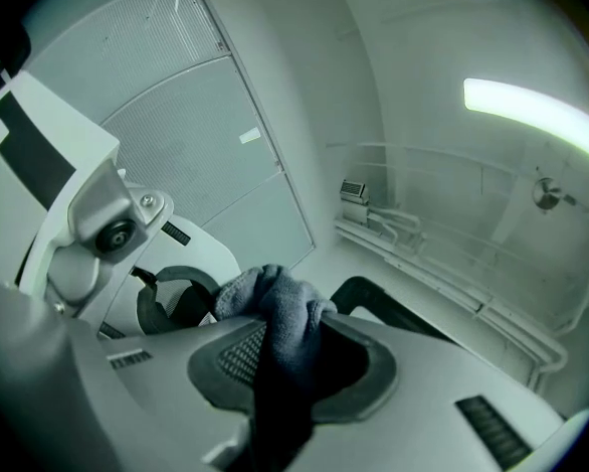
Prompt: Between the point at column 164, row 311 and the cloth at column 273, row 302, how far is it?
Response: about 1.44m

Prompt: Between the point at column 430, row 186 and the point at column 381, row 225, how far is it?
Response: about 0.76m

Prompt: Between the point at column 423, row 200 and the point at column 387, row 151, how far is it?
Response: about 0.76m

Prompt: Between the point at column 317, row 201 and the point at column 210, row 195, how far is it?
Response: about 1.13m

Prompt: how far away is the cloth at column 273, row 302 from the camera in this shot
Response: about 0.09m

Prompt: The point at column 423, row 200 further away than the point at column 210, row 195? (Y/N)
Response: Y

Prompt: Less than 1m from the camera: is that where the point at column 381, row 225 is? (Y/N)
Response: N

